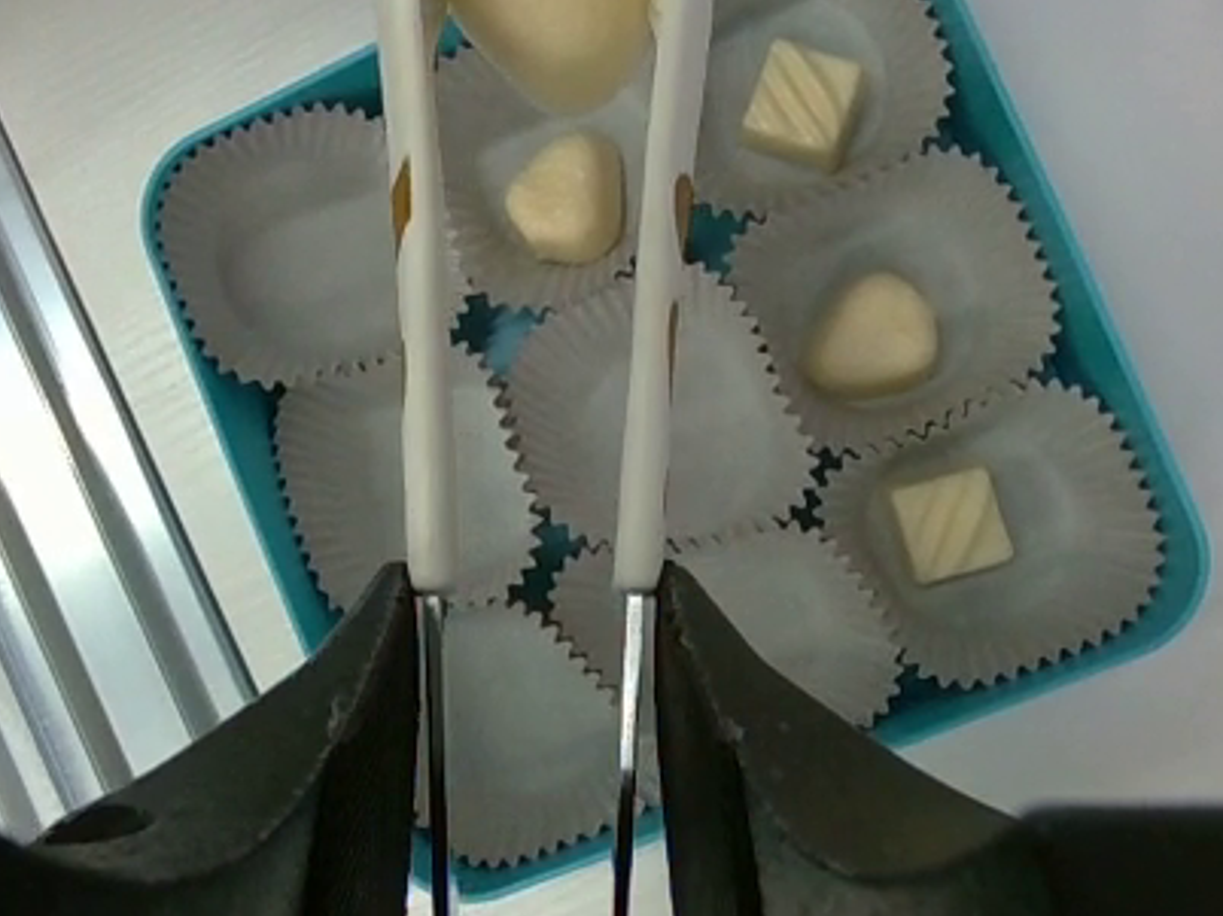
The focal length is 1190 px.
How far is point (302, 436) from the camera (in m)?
0.29
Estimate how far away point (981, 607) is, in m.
0.29
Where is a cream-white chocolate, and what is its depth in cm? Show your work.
Position in the image: (947, 518)
Endpoints: (937, 475), (964, 572)
Size in the image = √((964 - 937)² + (572 - 475)²) = 101 px
Actual size ≈ 2.3 cm
Depth = focal length × actual size / size in the image = 1190 × 2.3 / 101 = 27.1 cm
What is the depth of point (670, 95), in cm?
14.1
